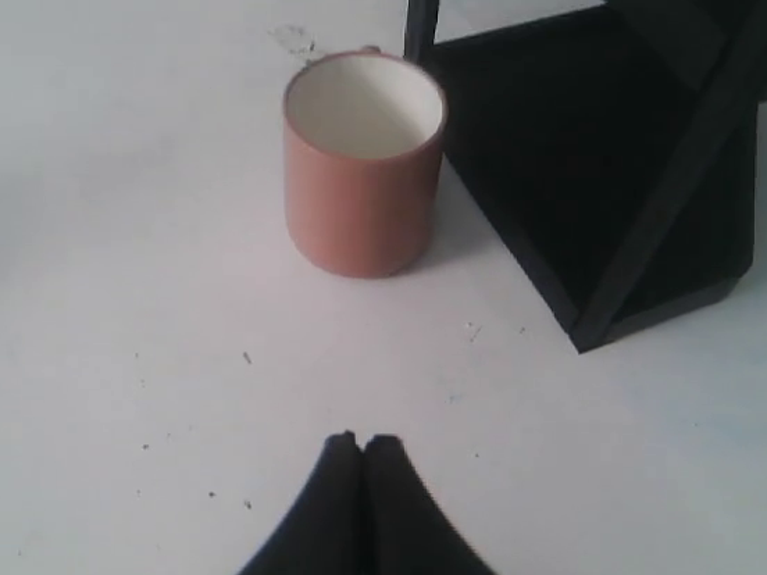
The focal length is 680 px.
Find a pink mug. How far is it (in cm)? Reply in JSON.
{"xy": [363, 165], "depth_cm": 31.1}
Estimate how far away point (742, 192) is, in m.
0.400
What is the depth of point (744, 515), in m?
0.318
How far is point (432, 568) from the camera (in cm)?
7.6
